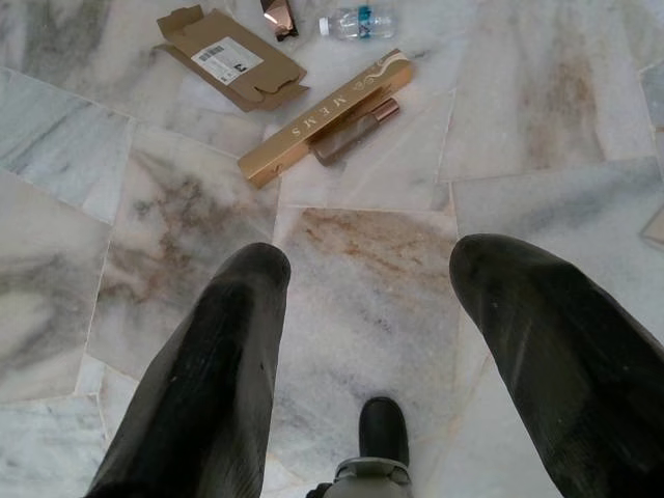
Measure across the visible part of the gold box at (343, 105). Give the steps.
Actual size ≈ 35.2 cm
Opposite edges: (246, 175), (409, 60)
Apparent size = √((409 − 246)² + (175 − 60)²) = 199 px
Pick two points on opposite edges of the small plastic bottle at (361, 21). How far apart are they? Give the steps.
Actual size ≈ 14.5 cm
Opposite edges: (319, 23), (394, 20)
Apparent size = √((394 − 319)² + (23 − 20)²) = 75 px
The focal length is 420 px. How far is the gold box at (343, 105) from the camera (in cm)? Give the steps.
Distance = focal length × actual size ÷ apparent size = 420 × 35.2 ÷ 199 = 74.3 cm
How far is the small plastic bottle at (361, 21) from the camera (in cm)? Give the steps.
Distance = focal length × actual size ÷ apparent size = 420 × 14.5 ÷ 75 = 81.2 cm
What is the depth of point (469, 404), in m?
0.656
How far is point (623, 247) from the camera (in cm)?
67.2
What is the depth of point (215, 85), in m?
0.772
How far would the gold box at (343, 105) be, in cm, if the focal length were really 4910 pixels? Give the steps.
Distance = focal length × actual size ÷ apparent size = 4910 × 35.2 ÷ 199 = 868.5 cm
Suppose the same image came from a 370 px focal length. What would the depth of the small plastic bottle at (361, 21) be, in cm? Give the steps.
Distance = focal length × actual size ÷ apparent size = 370 × 14.5 ÷ 75 = 71.5 cm
